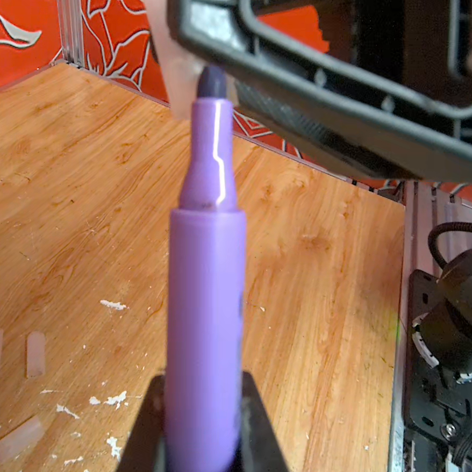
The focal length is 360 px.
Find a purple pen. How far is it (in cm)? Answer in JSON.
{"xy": [207, 267], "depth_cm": 6.3}
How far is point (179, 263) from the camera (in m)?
0.065
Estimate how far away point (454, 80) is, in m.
0.080
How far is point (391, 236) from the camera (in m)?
0.529
